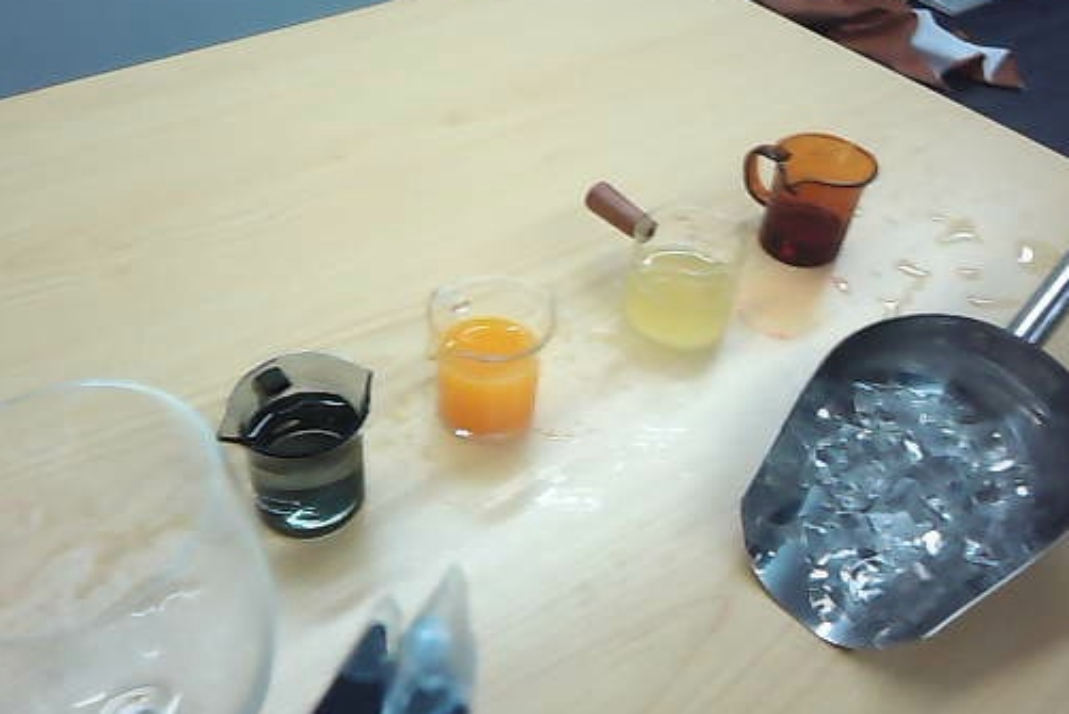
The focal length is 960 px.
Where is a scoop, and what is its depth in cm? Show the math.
Location: (933, 478)
Edges: (884, 320), (1049, 549)
Size in the image = sqrt((1049 - 884)^2 + (549 - 320)^2) = 282 px
Real size: about 12.2 cm
Distance from the camera = focal length * real size / size in the image = 960 * 12.2 / 282 = 41.5 cm
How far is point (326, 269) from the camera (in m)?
0.566
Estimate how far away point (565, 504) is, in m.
0.443
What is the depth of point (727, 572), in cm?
41.9
